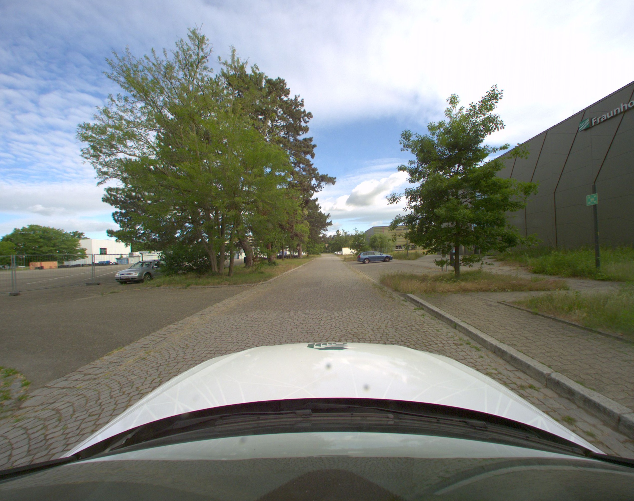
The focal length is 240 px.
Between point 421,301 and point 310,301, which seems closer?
point 421,301

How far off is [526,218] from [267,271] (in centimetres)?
2294

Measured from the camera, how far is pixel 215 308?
7.80 meters

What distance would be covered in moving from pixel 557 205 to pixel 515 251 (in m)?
4.28

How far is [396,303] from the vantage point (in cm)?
701

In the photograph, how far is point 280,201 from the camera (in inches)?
522

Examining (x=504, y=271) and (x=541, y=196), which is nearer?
(x=504, y=271)

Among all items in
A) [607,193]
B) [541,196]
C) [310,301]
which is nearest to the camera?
[310,301]

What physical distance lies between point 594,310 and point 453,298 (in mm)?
2759

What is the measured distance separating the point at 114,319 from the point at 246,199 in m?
6.57

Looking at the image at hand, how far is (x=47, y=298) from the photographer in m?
11.7

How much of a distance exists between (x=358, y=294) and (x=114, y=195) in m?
17.0

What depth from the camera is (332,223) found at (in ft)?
179

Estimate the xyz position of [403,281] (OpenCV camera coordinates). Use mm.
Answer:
(3427, 1216, 9423)

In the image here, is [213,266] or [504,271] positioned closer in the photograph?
[504,271]

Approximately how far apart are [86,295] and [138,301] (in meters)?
5.40

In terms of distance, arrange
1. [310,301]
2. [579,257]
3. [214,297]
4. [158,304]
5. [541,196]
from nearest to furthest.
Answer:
1. [310,301]
2. [158,304]
3. [214,297]
4. [579,257]
5. [541,196]

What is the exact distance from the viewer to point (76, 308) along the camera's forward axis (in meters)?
8.56

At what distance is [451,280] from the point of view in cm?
949

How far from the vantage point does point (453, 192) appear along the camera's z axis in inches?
354

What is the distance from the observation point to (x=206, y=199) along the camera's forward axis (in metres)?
11.8

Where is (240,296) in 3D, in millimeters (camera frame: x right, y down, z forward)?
(-3054, 1843, 9880)

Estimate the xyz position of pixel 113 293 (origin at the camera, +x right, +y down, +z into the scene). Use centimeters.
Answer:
(-1015, 214, 1240)
